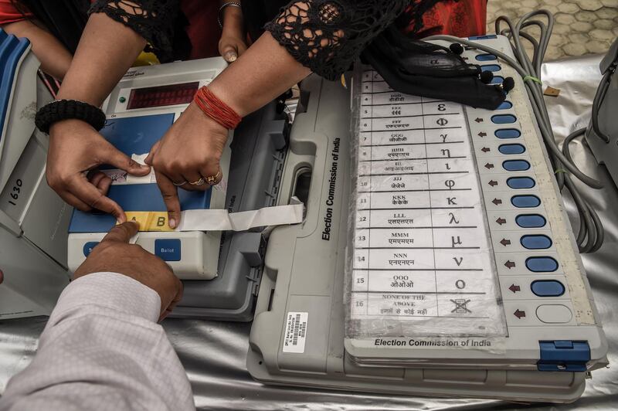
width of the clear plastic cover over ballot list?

Approximately 13cm

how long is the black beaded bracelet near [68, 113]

Approximately 8cm

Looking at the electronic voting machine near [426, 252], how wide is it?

Approximately 36cm

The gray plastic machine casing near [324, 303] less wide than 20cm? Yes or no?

No

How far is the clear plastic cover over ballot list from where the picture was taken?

Approximately 49cm

